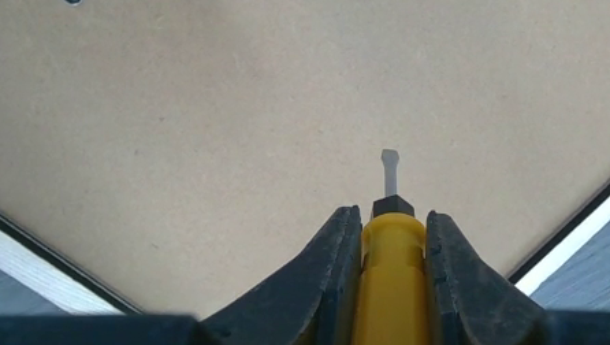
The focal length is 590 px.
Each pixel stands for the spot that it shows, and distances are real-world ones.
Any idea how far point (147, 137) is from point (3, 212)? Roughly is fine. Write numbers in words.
Three inches
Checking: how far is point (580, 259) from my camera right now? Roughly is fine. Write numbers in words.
Fifteen inches
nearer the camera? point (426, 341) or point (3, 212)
Point (426, 341)
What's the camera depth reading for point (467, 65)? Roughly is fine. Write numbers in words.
Twelve inches
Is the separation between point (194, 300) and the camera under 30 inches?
Yes
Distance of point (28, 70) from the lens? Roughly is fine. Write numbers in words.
Eleven inches
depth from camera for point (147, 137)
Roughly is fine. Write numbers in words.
Twelve inches
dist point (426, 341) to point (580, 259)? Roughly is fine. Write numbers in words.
Thirteen inches
